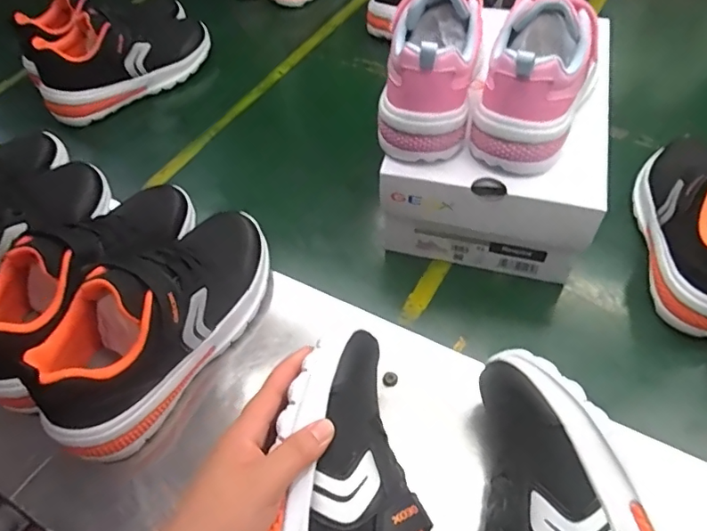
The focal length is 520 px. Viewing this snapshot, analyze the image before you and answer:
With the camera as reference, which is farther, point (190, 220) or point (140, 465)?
point (190, 220)

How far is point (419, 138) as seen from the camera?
43.1 cm

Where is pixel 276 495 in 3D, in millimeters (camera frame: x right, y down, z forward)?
(-42, 126, 283)

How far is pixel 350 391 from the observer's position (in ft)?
1.11

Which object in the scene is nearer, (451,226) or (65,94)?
(451,226)

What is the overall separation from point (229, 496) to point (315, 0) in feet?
2.75

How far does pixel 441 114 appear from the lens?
42.2 centimetres

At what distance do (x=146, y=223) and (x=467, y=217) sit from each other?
288 mm

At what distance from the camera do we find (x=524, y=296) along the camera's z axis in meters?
0.52

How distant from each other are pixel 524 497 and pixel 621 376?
51.5 centimetres

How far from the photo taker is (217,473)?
0.29 metres

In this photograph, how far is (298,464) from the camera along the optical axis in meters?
0.29

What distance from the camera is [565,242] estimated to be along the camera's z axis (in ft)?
1.50

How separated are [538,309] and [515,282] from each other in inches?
1.57

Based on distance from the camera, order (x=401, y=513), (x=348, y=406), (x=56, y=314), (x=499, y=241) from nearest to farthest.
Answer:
(x=401, y=513), (x=348, y=406), (x=56, y=314), (x=499, y=241)

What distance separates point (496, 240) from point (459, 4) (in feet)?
0.67

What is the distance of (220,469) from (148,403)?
119 millimetres

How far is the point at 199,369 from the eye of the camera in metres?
0.43

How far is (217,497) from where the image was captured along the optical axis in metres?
0.28

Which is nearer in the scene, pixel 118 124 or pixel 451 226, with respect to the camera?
pixel 451 226

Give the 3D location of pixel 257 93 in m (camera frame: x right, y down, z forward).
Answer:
(-0.133, -0.240, 0.719)

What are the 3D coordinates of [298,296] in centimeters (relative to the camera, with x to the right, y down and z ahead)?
(-5.3, 3.0, 49.9)

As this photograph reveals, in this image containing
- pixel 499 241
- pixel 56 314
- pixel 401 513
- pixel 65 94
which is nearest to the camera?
pixel 401 513
